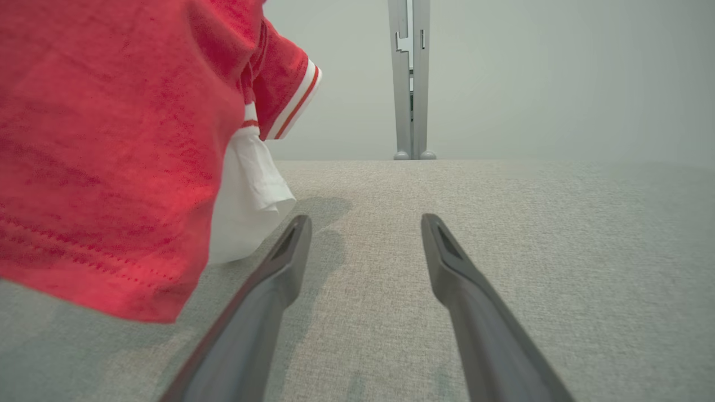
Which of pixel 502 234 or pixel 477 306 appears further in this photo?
pixel 502 234

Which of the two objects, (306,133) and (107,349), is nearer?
(107,349)

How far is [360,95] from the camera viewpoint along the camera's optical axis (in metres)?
0.622

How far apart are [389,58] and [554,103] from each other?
13.25 inches

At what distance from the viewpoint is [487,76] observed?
0.540m

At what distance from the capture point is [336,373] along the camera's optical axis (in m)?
0.156

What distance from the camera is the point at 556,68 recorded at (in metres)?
0.502

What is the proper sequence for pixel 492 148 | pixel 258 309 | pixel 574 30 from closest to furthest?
pixel 258 309
pixel 574 30
pixel 492 148

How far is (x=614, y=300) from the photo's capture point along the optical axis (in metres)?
0.172

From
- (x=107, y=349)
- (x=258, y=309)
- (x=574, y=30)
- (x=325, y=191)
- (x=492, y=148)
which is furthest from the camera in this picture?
(x=492, y=148)

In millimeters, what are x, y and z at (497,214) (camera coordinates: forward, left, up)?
(251, -126, -12)

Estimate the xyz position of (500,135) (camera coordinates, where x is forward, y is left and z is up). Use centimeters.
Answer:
(59.4, -30.6, 14.0)

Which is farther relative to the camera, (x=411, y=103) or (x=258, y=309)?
(x=411, y=103)

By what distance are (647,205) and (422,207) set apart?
0.664ft

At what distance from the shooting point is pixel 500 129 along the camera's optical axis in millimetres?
587

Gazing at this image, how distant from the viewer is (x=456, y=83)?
1.843ft

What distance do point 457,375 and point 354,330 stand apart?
0.063m

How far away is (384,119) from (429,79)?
0.419 ft

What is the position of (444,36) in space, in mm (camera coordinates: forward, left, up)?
(523, -166, 313)

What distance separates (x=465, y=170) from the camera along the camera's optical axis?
13.10 inches

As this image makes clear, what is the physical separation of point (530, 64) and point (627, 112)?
0.208 m

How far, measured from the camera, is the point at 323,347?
0.168 metres

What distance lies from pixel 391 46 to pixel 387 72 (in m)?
0.050
